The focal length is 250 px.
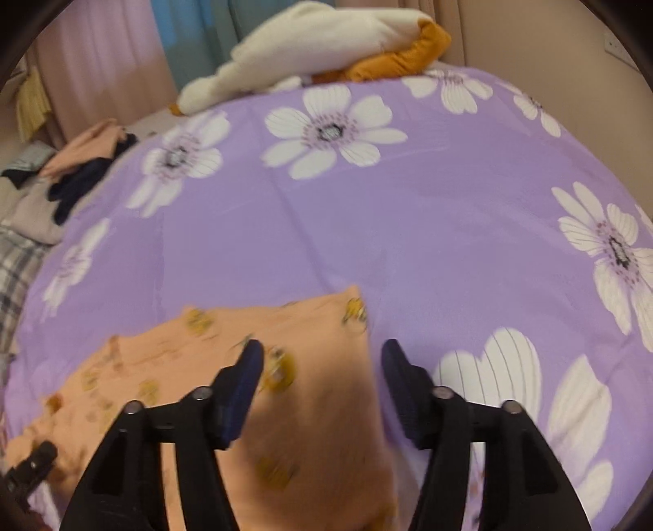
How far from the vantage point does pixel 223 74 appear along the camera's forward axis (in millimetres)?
448

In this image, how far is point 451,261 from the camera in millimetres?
184

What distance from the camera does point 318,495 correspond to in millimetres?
99

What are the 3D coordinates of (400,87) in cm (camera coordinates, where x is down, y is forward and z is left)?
(-37.3, 36.5, -14.3)

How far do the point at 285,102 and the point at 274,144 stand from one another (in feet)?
0.341

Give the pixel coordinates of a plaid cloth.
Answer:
[16, 266]

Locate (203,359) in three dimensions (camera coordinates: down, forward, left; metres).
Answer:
(0.056, 0.160, 0.088)

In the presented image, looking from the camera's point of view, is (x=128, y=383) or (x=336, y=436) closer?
(x=336, y=436)

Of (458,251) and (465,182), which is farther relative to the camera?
(465,182)

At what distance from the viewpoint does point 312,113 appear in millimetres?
373

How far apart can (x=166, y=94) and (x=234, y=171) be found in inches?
42.88

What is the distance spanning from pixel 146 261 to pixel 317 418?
10.77 inches

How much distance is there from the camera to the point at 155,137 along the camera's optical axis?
42.1 centimetres

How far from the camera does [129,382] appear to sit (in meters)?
0.156

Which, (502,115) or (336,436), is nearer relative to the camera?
(336,436)

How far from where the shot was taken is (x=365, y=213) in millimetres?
233

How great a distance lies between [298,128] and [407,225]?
28.8 cm

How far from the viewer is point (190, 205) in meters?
0.309
